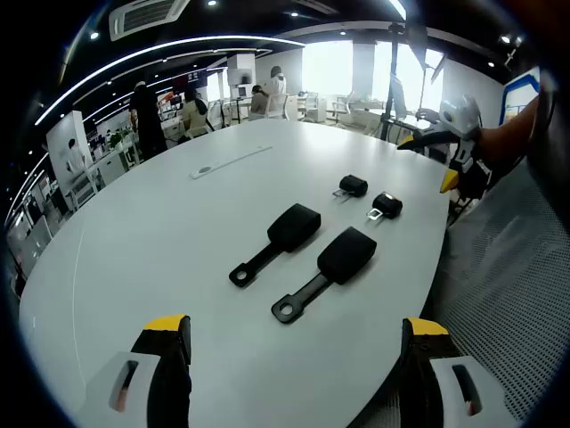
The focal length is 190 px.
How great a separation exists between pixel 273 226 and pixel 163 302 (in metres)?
0.186

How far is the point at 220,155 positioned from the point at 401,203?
1.570ft

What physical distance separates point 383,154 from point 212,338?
0.558 meters

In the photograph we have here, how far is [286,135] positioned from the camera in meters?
0.577

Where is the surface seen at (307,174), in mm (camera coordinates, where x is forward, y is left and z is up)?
(384, -29, 110)

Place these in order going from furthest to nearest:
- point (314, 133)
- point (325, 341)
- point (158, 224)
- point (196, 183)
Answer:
1. point (314, 133)
2. point (196, 183)
3. point (158, 224)
4. point (325, 341)

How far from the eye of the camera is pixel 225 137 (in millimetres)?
625

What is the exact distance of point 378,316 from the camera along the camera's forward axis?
177mm

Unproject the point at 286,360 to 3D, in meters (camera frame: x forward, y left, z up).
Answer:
(0.152, 0.008, -0.131)

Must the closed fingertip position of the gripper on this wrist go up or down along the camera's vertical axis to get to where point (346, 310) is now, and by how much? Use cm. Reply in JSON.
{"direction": "down", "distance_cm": 3.3}

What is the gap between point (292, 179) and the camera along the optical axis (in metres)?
0.369

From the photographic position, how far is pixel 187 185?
384 millimetres

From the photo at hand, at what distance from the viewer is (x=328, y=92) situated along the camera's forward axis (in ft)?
10.053

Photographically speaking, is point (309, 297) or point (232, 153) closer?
point (309, 297)

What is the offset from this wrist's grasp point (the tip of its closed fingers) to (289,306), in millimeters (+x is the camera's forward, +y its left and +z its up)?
(78, 9, -28)

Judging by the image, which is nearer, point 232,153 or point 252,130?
point 232,153

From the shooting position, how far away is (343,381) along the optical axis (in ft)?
0.434

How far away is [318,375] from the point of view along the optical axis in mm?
139

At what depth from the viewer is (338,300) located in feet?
0.642

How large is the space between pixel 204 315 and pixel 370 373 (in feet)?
0.623

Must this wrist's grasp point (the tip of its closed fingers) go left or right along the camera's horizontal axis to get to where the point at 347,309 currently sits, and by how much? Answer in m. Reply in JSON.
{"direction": "right", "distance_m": 0.055}

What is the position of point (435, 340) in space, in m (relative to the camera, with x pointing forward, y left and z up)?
(0.060, -0.070, -0.056)

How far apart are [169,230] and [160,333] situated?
0.267 meters

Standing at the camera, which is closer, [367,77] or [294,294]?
[294,294]

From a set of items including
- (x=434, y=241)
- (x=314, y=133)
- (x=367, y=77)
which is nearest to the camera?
(x=434, y=241)

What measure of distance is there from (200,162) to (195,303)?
1.385ft

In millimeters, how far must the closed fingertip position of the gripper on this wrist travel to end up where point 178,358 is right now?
81
